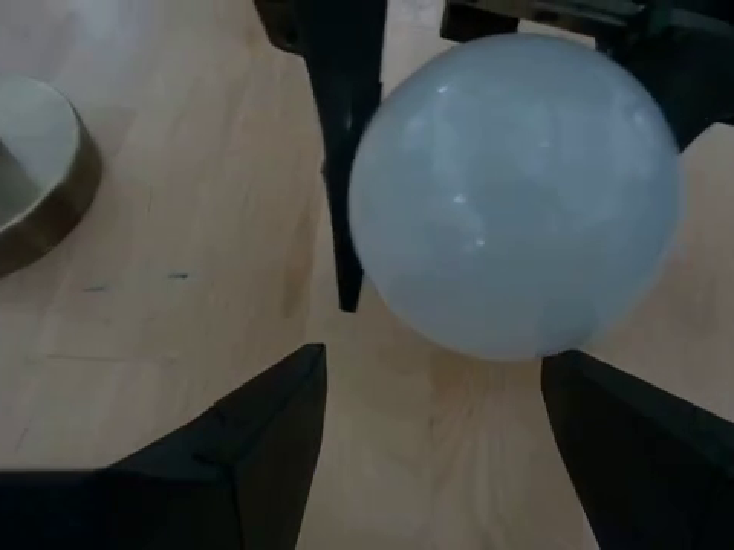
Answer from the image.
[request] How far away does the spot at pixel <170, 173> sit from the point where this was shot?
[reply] 20.5 centimeters
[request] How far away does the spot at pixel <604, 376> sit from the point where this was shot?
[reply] 8.4 centimeters
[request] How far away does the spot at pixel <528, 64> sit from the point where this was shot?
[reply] 7.5 centimeters
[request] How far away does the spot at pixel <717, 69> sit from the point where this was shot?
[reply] 10.0 centimeters
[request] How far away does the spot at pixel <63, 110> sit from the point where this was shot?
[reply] 19.6 centimeters
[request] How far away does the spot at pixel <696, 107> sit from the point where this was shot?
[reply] 10.6 centimeters
